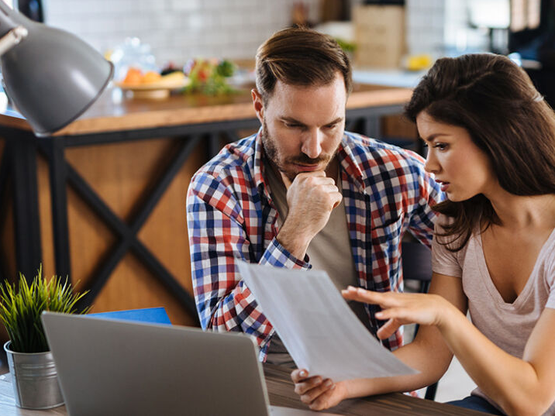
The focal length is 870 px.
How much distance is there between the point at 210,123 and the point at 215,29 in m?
3.15

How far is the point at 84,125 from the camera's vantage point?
3.10 m

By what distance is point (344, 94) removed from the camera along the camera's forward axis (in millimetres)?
1797

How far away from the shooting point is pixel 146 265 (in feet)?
11.5

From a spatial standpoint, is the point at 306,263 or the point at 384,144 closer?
the point at 306,263

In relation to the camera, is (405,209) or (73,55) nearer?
(73,55)

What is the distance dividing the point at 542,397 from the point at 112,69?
31.7 inches

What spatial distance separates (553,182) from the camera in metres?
1.50

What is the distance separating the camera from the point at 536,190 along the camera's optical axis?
1512 millimetres

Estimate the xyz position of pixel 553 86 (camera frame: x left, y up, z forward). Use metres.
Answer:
(-1.32, 0.58, 4.09)

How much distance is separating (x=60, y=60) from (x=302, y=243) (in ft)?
2.13

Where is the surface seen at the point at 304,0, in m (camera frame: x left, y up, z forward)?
(-0.21, 1.61, 6.75)

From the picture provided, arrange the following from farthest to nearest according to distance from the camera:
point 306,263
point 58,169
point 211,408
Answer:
point 58,169
point 306,263
point 211,408

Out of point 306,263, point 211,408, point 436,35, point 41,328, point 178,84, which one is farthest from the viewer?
point 436,35

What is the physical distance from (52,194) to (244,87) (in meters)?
1.35

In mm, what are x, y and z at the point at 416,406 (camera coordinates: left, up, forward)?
(-218, -312, 1358)

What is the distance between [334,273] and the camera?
195cm

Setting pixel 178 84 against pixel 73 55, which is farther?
pixel 178 84

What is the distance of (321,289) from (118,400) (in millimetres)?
354

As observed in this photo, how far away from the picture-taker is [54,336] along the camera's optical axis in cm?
120

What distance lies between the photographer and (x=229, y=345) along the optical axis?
1.07 m

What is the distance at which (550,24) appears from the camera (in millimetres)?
4030

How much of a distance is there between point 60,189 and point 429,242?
63.4 inches
